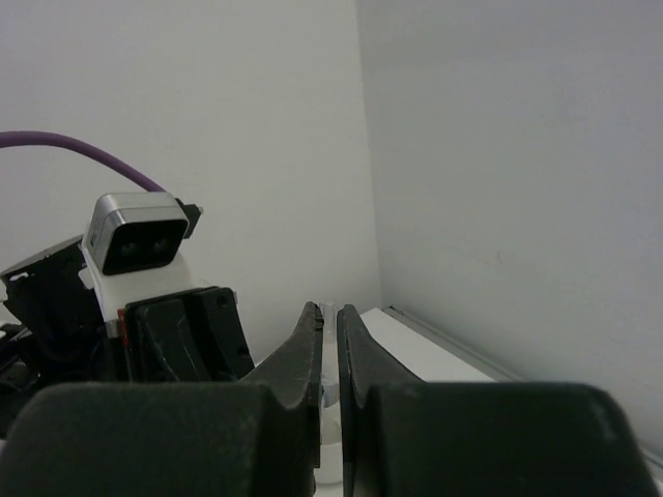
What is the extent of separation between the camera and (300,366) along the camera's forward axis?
0.291 feet

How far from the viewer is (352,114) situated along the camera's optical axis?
92.6 cm

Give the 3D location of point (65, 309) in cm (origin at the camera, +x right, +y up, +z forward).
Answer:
(-17.3, -3.7, 25.8)

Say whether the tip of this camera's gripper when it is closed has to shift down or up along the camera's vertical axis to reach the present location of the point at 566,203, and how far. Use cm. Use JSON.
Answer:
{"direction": "up", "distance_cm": 9.6}

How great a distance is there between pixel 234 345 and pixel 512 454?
21.8 cm

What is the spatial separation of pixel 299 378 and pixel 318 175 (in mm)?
862

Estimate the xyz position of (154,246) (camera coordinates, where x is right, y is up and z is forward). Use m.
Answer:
(-0.100, 0.002, 0.224)

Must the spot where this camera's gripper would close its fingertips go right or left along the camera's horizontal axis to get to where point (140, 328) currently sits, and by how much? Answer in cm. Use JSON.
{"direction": "left", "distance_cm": 9.7}

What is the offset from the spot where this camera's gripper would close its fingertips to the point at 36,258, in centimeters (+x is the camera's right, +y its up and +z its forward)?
(-19.0, 1.9, 10.9)

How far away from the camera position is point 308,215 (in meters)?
0.933

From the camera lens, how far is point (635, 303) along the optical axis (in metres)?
0.572

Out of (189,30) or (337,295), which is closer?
(189,30)

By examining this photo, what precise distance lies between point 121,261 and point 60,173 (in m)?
0.582

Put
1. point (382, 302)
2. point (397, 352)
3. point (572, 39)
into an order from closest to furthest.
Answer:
point (572, 39), point (397, 352), point (382, 302)

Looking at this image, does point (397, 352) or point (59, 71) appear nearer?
point (59, 71)

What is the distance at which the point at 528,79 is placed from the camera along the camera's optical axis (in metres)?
0.612

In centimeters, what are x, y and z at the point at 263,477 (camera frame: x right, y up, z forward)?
(-0.7, -2.3, 4.1)

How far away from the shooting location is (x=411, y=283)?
993 millimetres

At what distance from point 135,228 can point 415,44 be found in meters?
0.731

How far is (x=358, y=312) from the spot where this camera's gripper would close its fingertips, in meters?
0.955

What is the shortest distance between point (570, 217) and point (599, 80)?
0.195 m

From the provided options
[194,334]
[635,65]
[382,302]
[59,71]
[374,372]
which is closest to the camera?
[374,372]

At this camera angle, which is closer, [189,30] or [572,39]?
[572,39]

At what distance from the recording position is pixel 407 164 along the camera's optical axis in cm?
88.6

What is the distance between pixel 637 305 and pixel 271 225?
66.5 cm

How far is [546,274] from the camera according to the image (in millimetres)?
679

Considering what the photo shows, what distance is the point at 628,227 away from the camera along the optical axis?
1.816 feet
